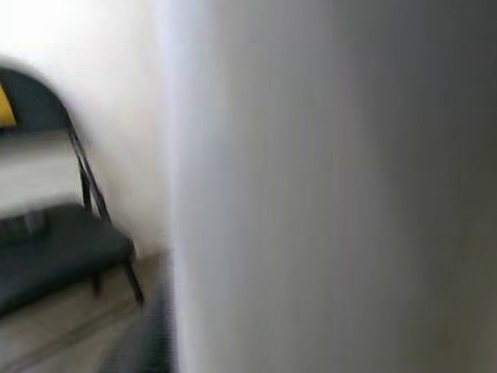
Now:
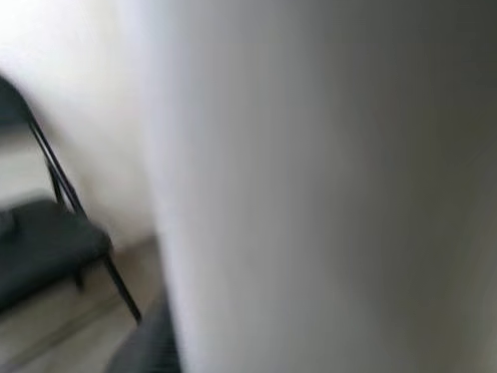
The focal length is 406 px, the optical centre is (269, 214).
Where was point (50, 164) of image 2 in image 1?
[82, 170]
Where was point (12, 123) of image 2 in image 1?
[52, 129]
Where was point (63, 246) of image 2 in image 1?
[87, 248]
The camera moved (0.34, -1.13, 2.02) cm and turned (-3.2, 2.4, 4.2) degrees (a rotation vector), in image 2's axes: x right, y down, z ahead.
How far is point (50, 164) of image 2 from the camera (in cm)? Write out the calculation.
Same point in image 1: (82, 170)
Lens distortion: small
Without the rotation = (82, 170) rotated by (3.2, -2.4, -4.2) degrees = (56, 161)
Shift in x = 56 − 50 = 6 px, too small to triangulate
Depth by eye ≈ 91.3 cm
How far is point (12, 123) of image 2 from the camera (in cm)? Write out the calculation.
Same point in image 1: (52, 129)
Lens distortion: small
Without the rotation = (52, 129) rotated by (3.2, -2.4, -4.2) degrees = (20, 120)
Shift in x = 20 − 12 = 8 px, too small to triangulate
Depth by eye ≈ 85.3 cm
